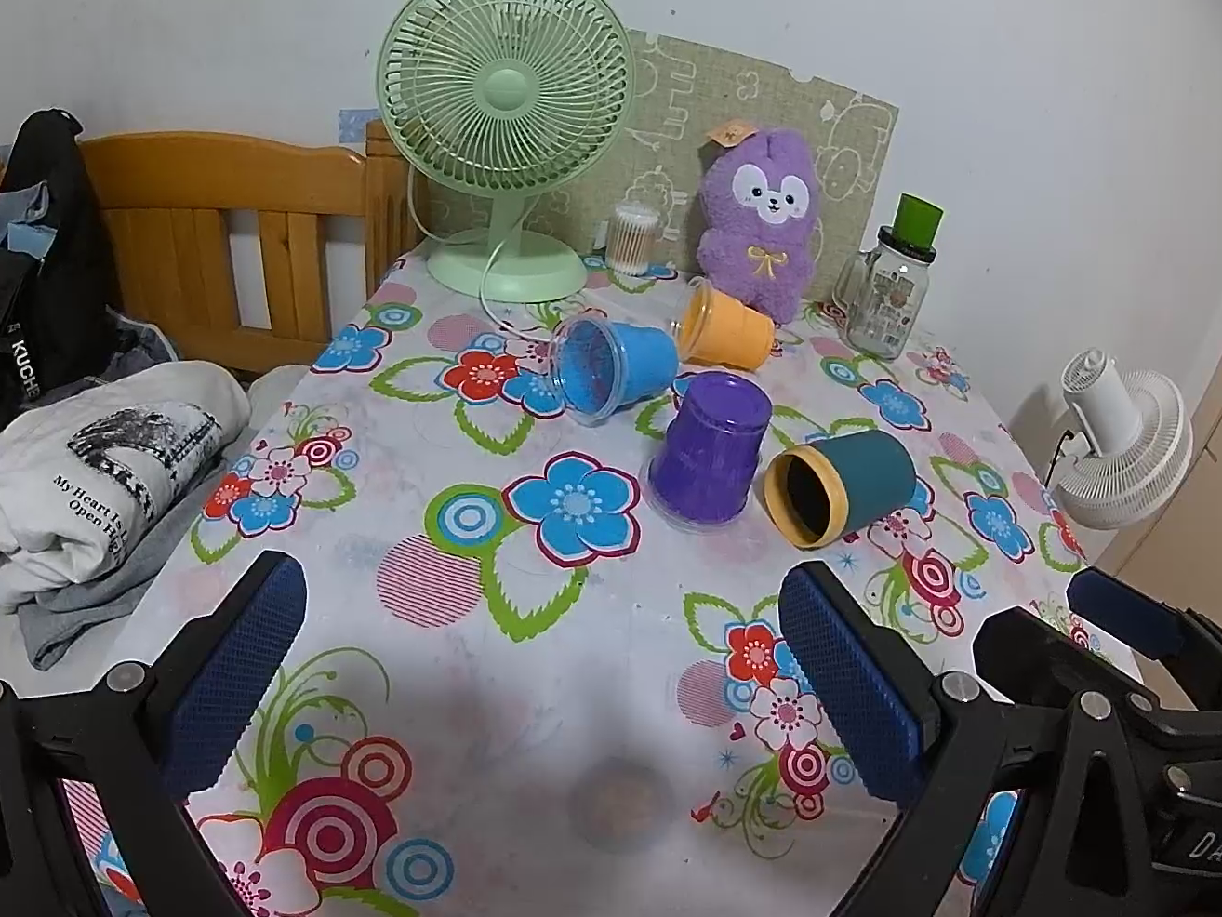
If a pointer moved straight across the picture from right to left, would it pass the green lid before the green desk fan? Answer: yes
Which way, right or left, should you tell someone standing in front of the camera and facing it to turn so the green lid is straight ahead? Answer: left
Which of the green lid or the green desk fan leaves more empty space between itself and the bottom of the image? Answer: the green desk fan
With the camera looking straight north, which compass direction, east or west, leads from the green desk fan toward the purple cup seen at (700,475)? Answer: east
